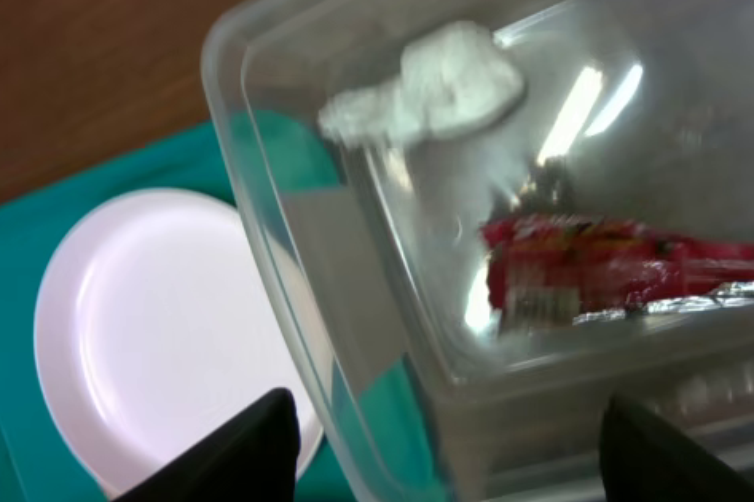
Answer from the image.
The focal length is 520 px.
Operator: Please say distance from gripper finger tip until the red wrapper located at (576,265).
Robot: Roughly 15.7 cm.
Operator: Find the left/right offset of the plate located at (161,351) relative to the tips of the gripper.
Robot: 16.8 cm left, roughly.
